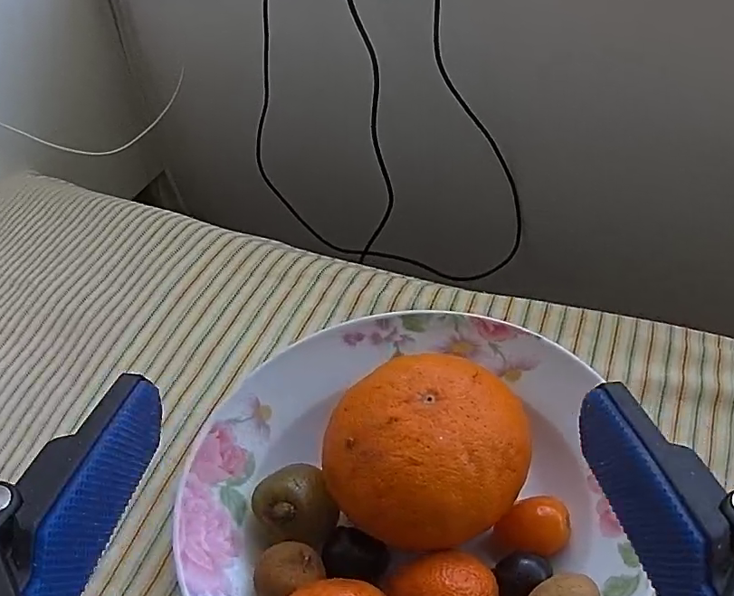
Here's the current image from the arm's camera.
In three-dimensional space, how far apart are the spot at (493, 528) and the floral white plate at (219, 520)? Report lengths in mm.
About 101 millimeters.
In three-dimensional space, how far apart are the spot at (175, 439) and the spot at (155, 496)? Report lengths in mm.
About 31 millimeters.
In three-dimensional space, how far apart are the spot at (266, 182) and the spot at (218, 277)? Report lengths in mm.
About 225 millimeters.
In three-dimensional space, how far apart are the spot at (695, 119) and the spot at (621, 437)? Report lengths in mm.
About 315 millimeters.
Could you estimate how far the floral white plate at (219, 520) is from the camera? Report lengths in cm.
Roughly 19.4 centimeters.
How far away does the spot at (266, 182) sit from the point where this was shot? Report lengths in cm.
Approximately 51.6 centimeters.
